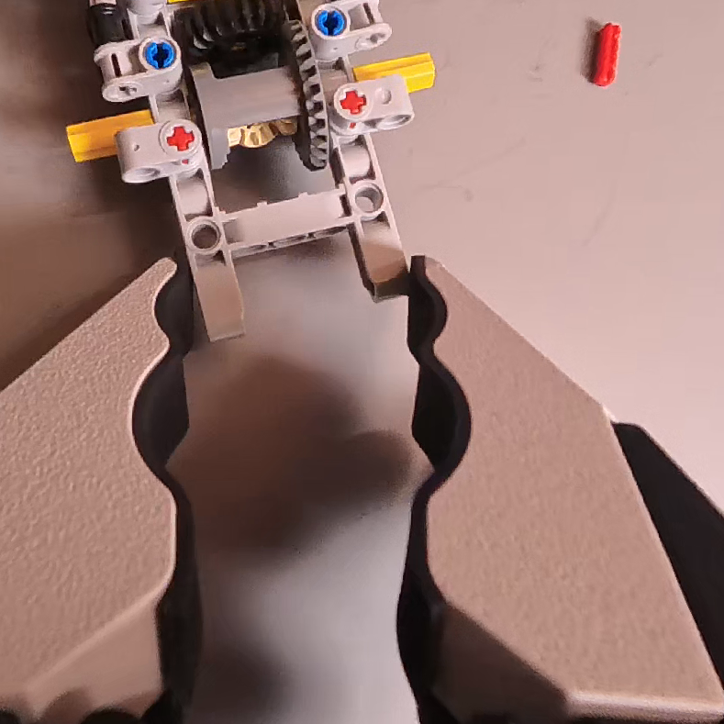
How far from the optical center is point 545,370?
104 mm

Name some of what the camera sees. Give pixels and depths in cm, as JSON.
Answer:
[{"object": "stray red pin", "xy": [606, 53], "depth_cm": 18.0}, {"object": "assembly", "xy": [248, 68], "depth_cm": 14.0}]

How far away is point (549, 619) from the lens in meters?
0.071

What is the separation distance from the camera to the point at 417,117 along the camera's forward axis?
0.171 meters

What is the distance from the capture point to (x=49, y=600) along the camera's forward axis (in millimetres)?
69

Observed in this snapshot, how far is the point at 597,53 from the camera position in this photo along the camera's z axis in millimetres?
181

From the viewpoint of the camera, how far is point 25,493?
79 millimetres

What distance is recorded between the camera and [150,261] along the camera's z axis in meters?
0.153
